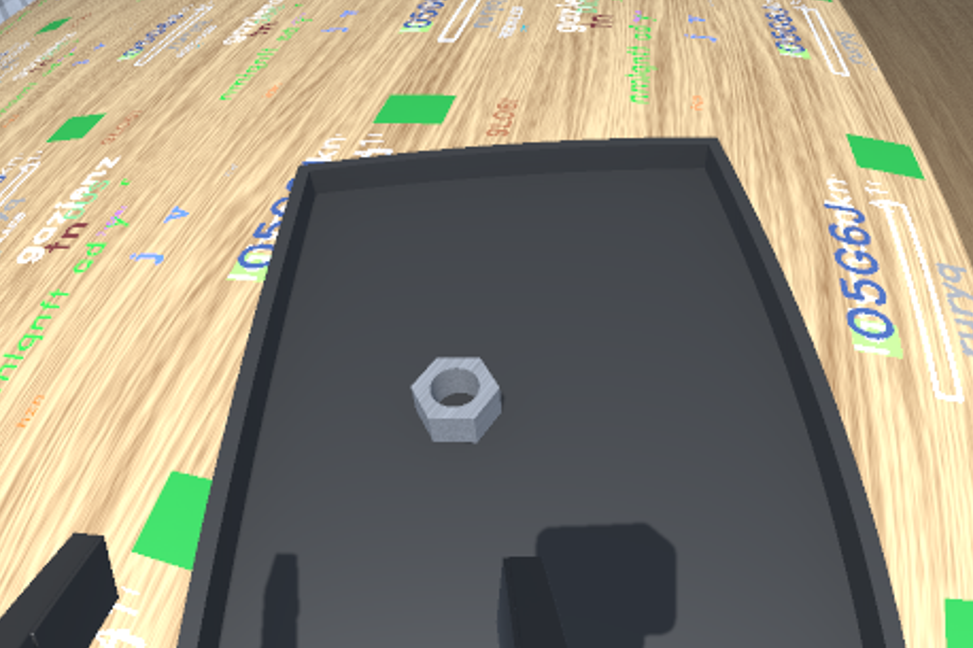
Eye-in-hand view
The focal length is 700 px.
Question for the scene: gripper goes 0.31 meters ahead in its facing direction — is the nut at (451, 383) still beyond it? no
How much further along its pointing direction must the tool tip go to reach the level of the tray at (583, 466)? about 0.101 meters
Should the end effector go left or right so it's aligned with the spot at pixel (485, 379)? right
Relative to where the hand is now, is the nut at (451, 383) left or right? right
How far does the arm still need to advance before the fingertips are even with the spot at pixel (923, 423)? about 0.099 meters
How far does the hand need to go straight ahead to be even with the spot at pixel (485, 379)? about 0.120 meters
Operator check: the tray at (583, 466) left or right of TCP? right
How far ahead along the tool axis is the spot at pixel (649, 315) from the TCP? about 0.154 meters
